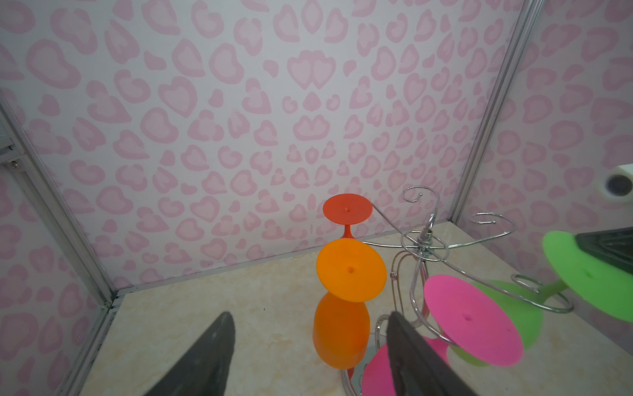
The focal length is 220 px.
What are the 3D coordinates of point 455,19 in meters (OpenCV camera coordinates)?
(0.382, -0.433, 0.574)

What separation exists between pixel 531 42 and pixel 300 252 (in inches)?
34.30

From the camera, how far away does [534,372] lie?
451mm

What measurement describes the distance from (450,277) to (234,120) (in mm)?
509

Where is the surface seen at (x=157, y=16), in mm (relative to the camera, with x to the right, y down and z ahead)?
(-283, -319, 415)

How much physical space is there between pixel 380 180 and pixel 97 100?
0.735 metres

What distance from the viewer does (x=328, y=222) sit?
2.460 ft

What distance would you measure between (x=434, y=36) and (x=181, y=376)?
2.537ft

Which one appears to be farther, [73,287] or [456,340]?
[73,287]

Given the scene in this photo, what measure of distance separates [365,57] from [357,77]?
0.045 metres

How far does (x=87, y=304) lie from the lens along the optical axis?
1.851 ft

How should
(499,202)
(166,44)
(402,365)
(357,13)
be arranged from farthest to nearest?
(499,202) > (357,13) > (166,44) > (402,365)

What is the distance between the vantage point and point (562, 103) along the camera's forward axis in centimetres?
57.6

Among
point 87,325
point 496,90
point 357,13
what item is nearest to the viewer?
point 357,13

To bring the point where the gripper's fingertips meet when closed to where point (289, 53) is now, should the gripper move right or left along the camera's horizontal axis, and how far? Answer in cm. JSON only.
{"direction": "left", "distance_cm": 4.1}

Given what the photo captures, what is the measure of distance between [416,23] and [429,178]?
0.445 metres

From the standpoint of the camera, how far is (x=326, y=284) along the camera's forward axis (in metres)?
0.228

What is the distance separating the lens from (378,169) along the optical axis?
0.713 metres

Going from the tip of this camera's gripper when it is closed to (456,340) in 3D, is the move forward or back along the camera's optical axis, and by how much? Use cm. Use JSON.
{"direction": "forward", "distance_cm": 7.5}

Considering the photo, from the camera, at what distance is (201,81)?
1.574 feet

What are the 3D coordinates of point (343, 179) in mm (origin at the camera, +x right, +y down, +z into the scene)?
(111, -54, 693)

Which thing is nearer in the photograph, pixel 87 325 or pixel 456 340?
pixel 456 340

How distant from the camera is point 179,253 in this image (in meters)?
0.637

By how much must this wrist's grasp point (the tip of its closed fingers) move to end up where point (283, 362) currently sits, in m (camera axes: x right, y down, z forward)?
(-0.051, 0.271, 0.369)

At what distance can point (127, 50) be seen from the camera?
422 mm

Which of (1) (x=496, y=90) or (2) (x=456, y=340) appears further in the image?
(1) (x=496, y=90)

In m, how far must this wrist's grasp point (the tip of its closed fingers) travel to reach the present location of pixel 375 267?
0.168
